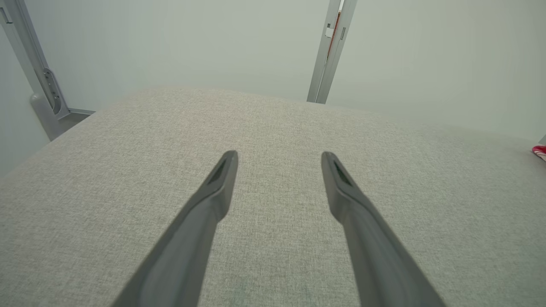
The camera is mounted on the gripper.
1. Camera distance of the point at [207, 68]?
approximately 28.9 inches
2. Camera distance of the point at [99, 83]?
approximately 31.1 inches
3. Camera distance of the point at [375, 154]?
approximately 12.0 inches
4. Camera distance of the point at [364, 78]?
approximately 28.3 inches
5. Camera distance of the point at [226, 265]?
approximately 6.5 inches
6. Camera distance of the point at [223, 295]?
approximately 5.9 inches
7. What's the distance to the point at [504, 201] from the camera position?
approximately 10.2 inches
